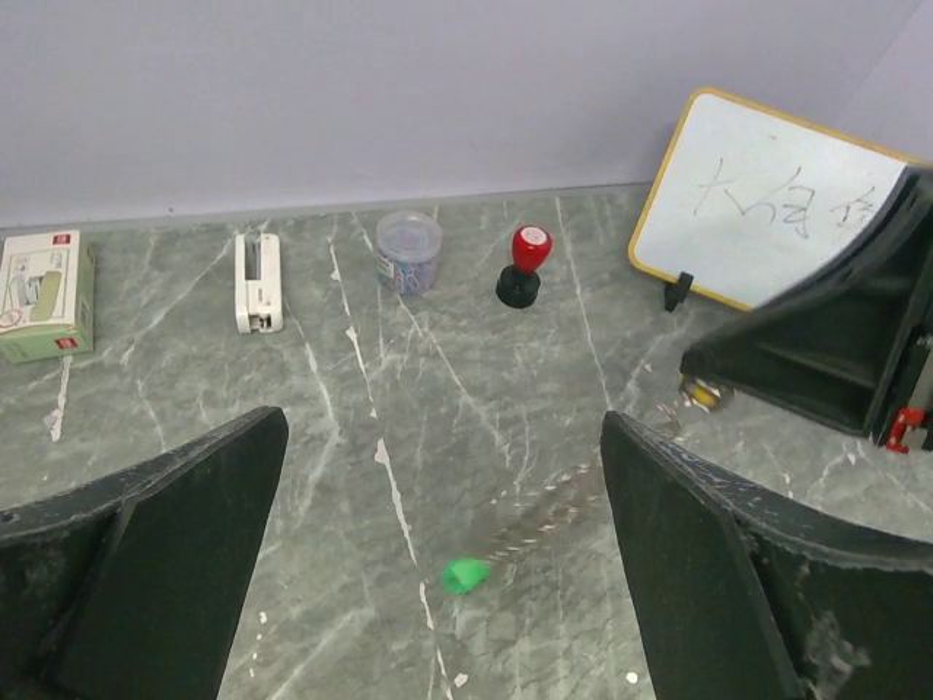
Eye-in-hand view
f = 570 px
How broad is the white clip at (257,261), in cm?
3.7 cm
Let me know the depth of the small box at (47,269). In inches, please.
17.6 in
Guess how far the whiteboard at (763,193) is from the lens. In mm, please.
581 mm
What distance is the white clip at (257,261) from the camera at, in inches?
20.0 in
